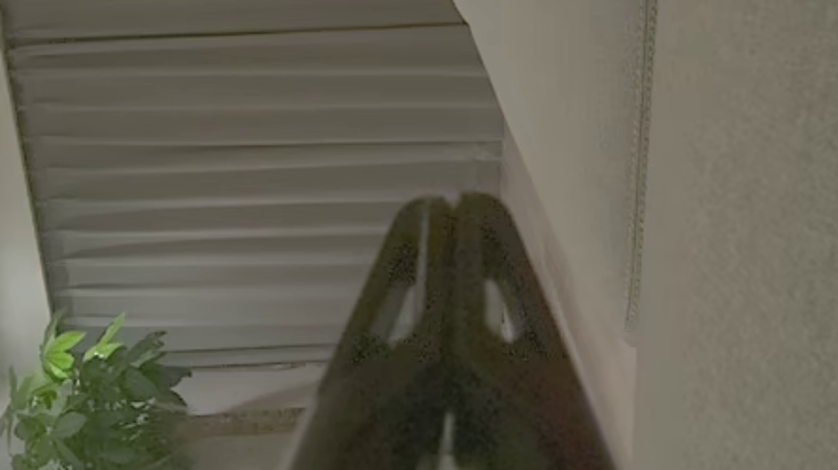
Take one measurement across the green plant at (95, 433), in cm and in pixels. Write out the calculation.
True size ~ 59.6 cm
Opposite edges: (10, 439), (180, 428)
Apparent size = sqrt((180 - 10)**2 + (439 - 428)**2) = 170 px
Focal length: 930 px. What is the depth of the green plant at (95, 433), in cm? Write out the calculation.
Distance from the camera = focal length * true size / apparent size = 930 * 59.6 / 170 = 326.0 cm
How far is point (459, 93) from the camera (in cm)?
392.6
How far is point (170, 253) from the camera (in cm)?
409.8
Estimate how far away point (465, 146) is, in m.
3.998
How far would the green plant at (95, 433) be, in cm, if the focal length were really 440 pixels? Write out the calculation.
Distance from the camera = focal length * true size / apparent size = 440 * 59.6 / 170 = 154.3 cm
